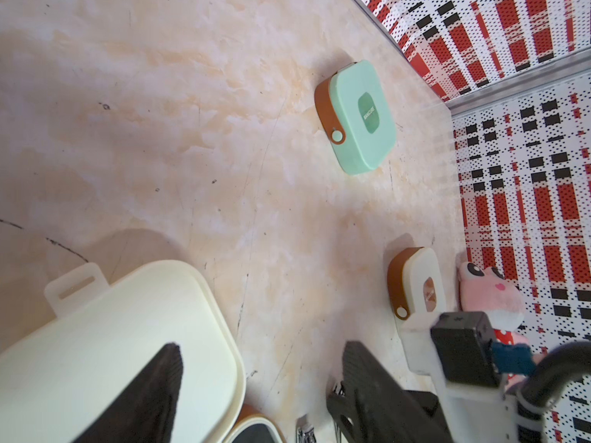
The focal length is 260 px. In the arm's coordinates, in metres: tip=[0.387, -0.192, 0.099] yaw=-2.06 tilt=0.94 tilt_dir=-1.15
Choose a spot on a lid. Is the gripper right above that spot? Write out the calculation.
Lid: pixel (47, 387)
Spot straight below the gripper: (173, 323)
Offset right in the image ≈ -0.056 m
Offset up in the image ≈ -0.020 m
Image right, in the arm's axes = (cos(yaw), sin(yaw)) = (cos(-2.06), sin(-2.06)) = (-0.470, -0.883)
Image up, in the arm's axes = (-sin(yaw), cos(yaw)) = (0.883, -0.470)
Move = offset right * image right + offset up * image up = -0.056 * (-0.470, -0.883) + (-0.020) * (0.883, -0.470) = (0.009, 0.059) m
Goal = tip + move = (0.387, -0.192) + (0.009, 0.059) = (0.396, -0.133) m
Length of the move = sqrt(0.009^2 + 0.059^2) = 0.060 m
Lined up (within 0.02 m)? 0.060 >= 0.02, so no
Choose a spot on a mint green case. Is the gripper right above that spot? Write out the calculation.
Mint green case: pixel (356, 94)
Spot straight below the gripper: (173, 323)
Offset right in the image ≈ 0.169 m
Offset up in the image ≈ 0.201 m
Image right, in the arm's axes = (cos(yaw), sin(yaw)) = (cos(-2.06), sin(-2.06)) = (-0.470, -0.883)
Image up, in the arm's axes = (-sin(yaw), cos(yaw)) = (0.883, -0.470)
Move = offset right * image right + offset up * image up = 0.169 * (-0.470, -0.883) + 0.201 * (0.883, -0.470) = (0.098, -0.244) m
Goal = tip + move = (0.387, -0.192) + (0.098, -0.244) = (0.485, -0.436) m
Length of the move = sqrt(0.098^2 + (-0.244)^2) = 0.263 m
Lined up (within 0.02 m)? 0.263 >= 0.02, so no
